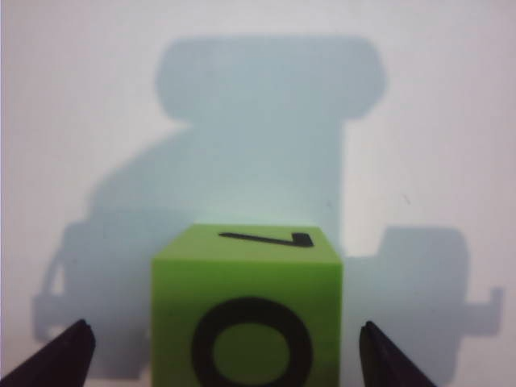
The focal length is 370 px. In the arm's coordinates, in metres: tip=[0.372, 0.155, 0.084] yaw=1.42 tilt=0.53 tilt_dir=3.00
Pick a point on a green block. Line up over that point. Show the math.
Green block: pixel (246, 315)
Spot straight below the gripper: (228, 335)
Offset right in the picture ≈ 0.005 m
Offset up in the picture ≈ 0.006 m
Picture right, in the arm's axes = (cos(yaw), sin(yaw)) = (cos(1.42), sin(1.42)) = (0.150, 0.989)
Picture up, in the arm's axes = (-sin(yaw), cos(yaw)) = (-0.989, 0.150)
Move = offset right × picture right + offset up × picture up = 0.005 × (0.150, 0.989) + 0.006 × (-0.989, 0.150) = (-0.005, 0.006) m
Target = tip + move = (0.372, 0.155) + (-0.005, 0.006) = (0.367, 0.161) m
Length of the move = √((-0.005)² + 0.006²) = 0.008 m
Lined up to begin with (within 0.02 m)? 0.008 < 0.02, so yes
